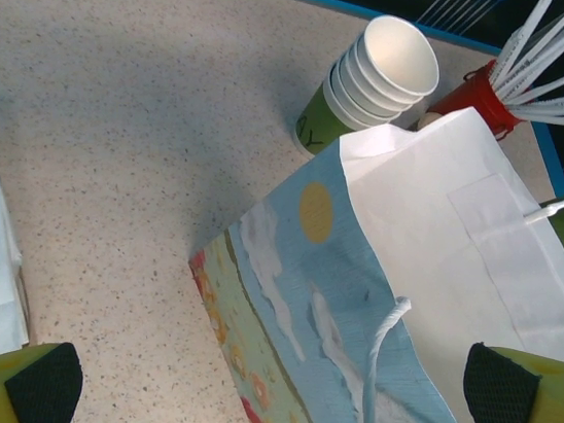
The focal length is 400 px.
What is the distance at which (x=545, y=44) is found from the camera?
559mm

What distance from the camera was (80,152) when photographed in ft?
1.291

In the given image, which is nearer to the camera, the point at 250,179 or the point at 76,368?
the point at 76,368

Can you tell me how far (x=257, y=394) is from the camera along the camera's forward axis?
1.127 feet

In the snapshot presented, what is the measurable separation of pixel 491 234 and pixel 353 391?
0.137 meters

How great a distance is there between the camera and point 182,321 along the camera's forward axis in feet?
1.262

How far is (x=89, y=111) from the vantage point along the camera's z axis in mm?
411

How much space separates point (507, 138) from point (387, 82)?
479mm

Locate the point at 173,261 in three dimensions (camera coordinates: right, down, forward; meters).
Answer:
(-0.110, 0.051, 0.399)

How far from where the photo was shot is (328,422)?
0.242m

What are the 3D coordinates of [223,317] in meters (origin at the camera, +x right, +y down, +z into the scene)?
(-0.052, 0.095, 0.357)

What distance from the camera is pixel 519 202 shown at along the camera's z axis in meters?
0.245

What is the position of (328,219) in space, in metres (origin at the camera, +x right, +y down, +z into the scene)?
(0.022, 0.004, 0.192)

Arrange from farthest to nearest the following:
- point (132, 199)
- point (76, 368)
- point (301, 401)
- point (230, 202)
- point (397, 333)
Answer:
point (230, 202), point (132, 199), point (301, 401), point (397, 333), point (76, 368)

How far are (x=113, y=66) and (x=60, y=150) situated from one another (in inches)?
4.70

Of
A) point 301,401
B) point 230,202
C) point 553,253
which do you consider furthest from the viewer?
point 230,202

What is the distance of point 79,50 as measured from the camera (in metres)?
0.428

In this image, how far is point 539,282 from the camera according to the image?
10.03 inches

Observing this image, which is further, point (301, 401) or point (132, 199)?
point (132, 199)

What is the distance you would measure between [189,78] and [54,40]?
0.148 m

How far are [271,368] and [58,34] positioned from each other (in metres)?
0.407

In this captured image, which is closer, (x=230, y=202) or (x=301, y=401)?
(x=301, y=401)

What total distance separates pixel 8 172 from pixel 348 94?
1.087 ft
